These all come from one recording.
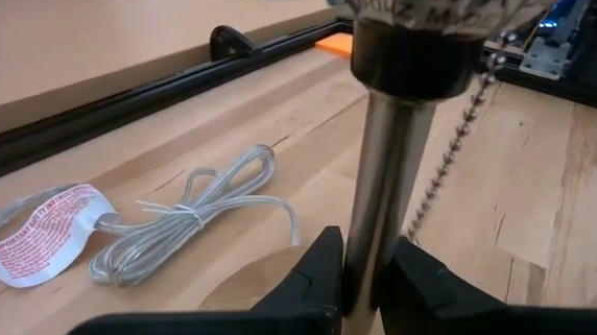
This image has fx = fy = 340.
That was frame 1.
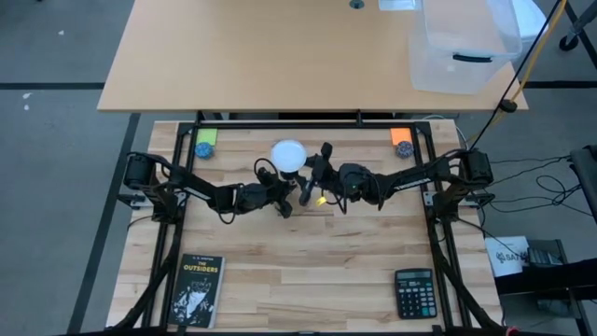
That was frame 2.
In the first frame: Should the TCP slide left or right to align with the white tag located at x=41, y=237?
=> Left
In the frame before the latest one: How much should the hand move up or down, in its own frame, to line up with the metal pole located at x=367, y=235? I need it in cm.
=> Up 2.1 cm
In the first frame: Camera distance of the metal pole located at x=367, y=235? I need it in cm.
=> Approximately 7.2 cm
